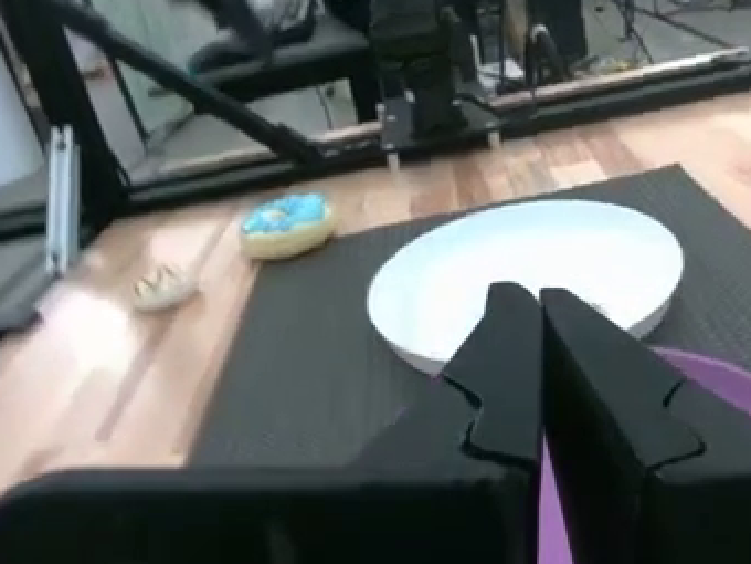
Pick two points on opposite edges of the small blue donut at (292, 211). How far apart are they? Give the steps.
Real span ≈ 7.2 cm
Edge pixels: (240, 228), (325, 202)
Span in the image = √((325 - 240)² + (228 - 202)²) = 89 px
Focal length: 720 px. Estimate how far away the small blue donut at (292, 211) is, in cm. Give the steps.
Distance = focal length · real span / span in the image = 720 · 7.2 / 89 = 58.2 cm
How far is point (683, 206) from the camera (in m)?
0.54
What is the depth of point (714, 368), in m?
0.33
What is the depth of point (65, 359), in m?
0.50
